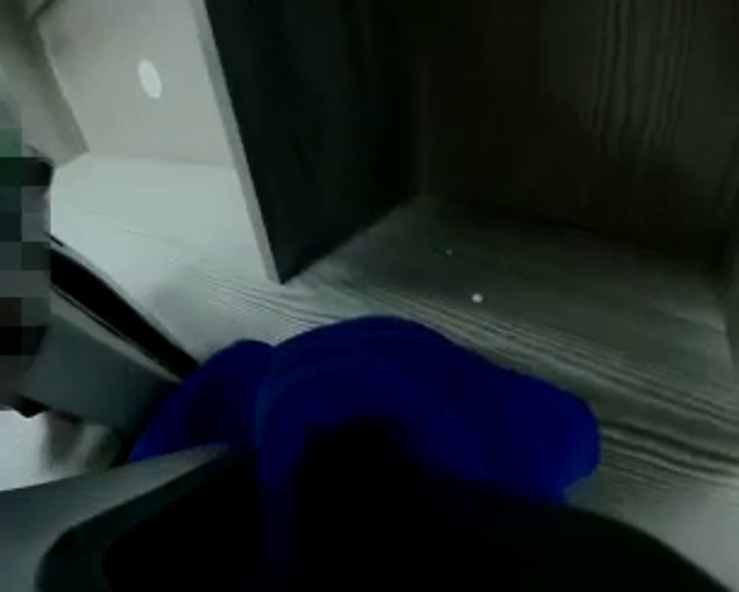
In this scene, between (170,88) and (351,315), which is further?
(170,88)

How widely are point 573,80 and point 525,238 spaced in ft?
0.32

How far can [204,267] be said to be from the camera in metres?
0.23

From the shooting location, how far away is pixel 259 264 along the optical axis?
0.23 metres

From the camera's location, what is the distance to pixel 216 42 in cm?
12.1

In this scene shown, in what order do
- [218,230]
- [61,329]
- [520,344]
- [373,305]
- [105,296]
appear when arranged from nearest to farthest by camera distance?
1. [61,329]
2. [105,296]
3. [520,344]
4. [373,305]
5. [218,230]

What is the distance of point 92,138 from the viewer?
49.1 cm

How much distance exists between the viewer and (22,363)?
8.0 centimetres

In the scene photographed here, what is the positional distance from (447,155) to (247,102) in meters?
0.15

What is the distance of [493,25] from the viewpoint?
18.1 centimetres

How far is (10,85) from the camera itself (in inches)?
14.16

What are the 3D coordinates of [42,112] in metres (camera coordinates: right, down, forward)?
(-0.560, -0.316, 0.422)

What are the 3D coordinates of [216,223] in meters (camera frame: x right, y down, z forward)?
(-0.125, -0.059, 0.277)

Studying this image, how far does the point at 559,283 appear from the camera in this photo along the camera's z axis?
0.20 m

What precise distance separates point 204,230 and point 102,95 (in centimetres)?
37.7

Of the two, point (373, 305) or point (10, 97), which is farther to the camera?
point (10, 97)

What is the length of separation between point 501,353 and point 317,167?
141 mm

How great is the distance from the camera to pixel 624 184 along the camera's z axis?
0.21m

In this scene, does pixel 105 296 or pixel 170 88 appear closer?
pixel 105 296

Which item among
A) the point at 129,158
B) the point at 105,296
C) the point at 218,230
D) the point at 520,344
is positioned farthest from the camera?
the point at 129,158

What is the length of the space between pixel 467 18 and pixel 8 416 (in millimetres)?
359

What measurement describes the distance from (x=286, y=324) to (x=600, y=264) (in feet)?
0.60

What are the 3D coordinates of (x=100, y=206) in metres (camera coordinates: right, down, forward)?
(-0.310, -0.100, 0.340)
